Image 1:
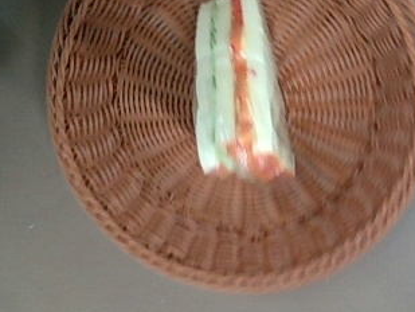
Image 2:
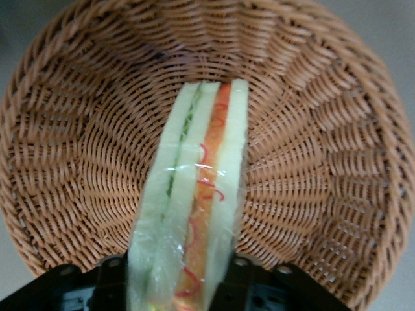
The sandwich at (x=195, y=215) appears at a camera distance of 12.3 cm.
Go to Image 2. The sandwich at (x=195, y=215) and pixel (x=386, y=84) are 13.2 cm apart.
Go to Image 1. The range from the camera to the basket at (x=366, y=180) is 41.5 cm.
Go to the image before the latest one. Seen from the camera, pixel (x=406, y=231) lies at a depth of 44.6 cm.
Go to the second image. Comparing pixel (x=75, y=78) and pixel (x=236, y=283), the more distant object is pixel (x=75, y=78).
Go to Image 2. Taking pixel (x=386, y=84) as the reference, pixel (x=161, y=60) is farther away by 4.9 cm.
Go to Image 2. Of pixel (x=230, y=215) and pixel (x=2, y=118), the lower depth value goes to pixel (x=230, y=215).
